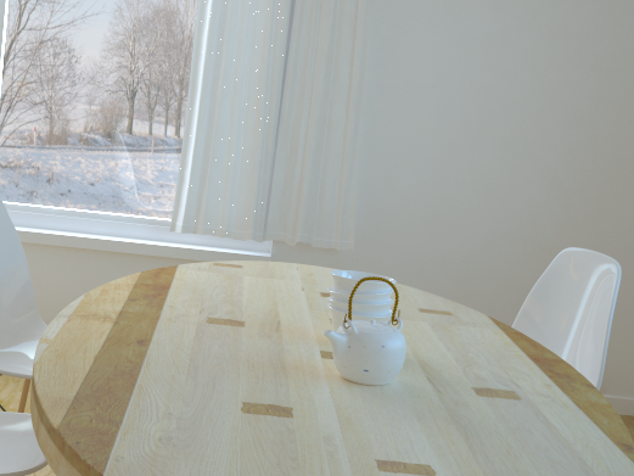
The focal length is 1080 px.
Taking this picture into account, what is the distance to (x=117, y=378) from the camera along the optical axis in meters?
2.01

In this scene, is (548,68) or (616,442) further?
(548,68)

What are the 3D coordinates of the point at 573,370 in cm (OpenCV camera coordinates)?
(58, 30, 250)

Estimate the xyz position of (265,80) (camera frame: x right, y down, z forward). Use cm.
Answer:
(-21, -66, 447)

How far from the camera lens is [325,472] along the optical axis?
1661mm

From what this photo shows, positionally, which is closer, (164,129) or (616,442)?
(616,442)

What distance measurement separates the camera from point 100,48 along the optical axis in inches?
182

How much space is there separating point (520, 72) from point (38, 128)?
6.92 ft

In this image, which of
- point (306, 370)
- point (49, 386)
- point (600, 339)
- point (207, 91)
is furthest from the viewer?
point (207, 91)

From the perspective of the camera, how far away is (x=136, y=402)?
1.88m

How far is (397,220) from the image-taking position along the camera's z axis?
472 centimetres

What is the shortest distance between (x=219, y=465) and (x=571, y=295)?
1.93 m

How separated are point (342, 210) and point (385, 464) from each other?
2913 mm

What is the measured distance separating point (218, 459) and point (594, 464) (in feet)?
2.13

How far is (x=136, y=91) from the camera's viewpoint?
15.3ft

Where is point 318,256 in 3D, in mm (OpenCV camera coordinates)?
(4, 78, 4718)

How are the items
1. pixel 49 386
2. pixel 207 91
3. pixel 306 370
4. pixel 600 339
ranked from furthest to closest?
1. pixel 207 91
2. pixel 600 339
3. pixel 306 370
4. pixel 49 386

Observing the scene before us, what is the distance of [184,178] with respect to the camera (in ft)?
15.0

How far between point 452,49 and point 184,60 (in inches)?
45.6

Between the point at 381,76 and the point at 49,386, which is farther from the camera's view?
the point at 381,76

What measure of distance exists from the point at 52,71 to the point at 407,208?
1.66m

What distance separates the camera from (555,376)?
2426mm

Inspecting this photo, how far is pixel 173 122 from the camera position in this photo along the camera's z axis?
468 cm
